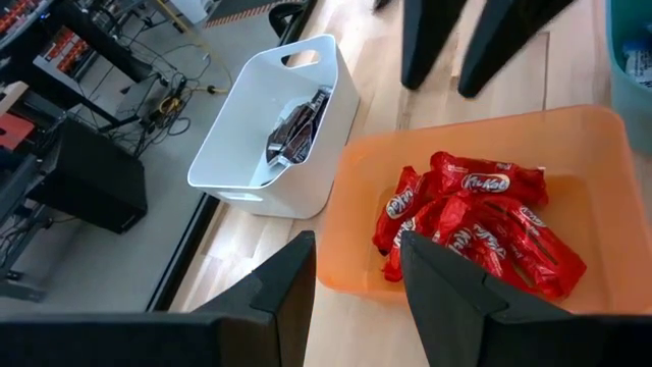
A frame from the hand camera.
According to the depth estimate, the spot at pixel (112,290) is 194 cm from the camera.
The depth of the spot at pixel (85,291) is 208 cm.
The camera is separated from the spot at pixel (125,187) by 218 cm.
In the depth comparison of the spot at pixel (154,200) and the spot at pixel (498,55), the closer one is the spot at pixel (498,55).
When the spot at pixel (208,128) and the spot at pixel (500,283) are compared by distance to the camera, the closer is the spot at pixel (500,283).
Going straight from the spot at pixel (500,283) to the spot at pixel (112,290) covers 237 cm.
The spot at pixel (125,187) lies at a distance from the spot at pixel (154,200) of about 19 cm.
